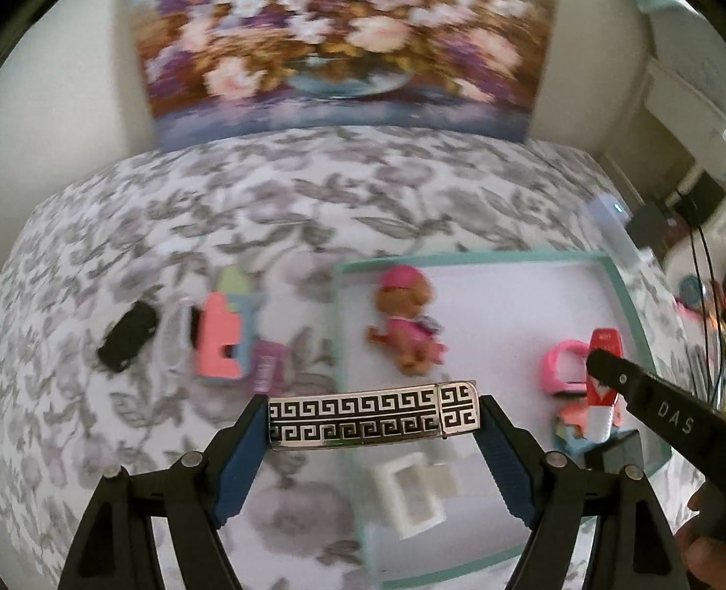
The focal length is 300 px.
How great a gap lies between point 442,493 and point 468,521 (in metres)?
0.046

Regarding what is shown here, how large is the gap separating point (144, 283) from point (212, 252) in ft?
0.275

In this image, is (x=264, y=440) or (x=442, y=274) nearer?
(x=264, y=440)

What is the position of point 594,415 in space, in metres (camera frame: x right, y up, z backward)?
(0.144, -0.072, -0.135)

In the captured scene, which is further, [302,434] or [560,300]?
[560,300]

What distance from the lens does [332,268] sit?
256 millimetres

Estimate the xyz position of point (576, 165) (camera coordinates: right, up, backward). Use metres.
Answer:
(0.358, 0.230, -0.382)

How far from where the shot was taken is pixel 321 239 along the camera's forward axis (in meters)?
0.272

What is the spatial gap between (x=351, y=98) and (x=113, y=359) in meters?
0.413

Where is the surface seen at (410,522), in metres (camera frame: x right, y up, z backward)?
(0.027, -0.131, -0.137)

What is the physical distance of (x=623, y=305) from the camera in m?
0.225

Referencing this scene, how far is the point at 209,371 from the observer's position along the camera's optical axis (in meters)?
0.182

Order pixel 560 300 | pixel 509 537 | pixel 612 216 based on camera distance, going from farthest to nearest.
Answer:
pixel 612 216, pixel 560 300, pixel 509 537

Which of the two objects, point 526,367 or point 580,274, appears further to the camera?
point 580,274

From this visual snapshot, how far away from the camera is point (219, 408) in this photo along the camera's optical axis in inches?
7.71

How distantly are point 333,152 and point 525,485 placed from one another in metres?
0.375

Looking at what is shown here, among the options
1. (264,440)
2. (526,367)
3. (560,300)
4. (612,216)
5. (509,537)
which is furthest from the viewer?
(612,216)

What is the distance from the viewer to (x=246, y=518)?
0.155 meters

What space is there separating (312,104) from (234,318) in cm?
31.8

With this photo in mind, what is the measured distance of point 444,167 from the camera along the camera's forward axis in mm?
334

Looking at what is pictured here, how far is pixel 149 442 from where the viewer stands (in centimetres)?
17.6

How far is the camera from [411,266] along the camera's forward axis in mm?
215

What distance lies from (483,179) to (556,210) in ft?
0.333
